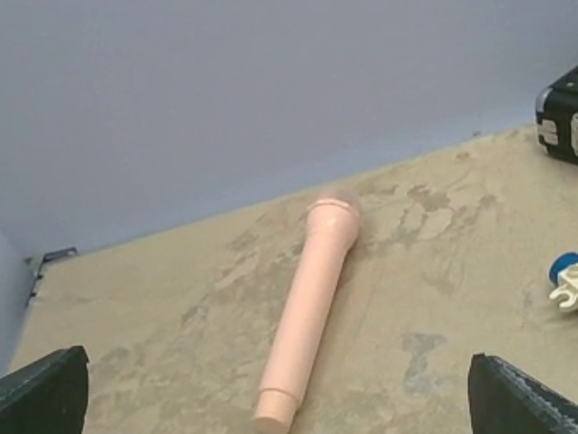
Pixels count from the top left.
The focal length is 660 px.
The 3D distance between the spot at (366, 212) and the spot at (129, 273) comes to 23.8 centimeters.
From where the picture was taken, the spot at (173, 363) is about 52.3 centimeters away.
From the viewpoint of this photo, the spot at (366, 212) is 60.9 centimeters away.
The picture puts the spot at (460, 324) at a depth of 46.3 centimeters.
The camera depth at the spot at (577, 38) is 64.4 centimeters.
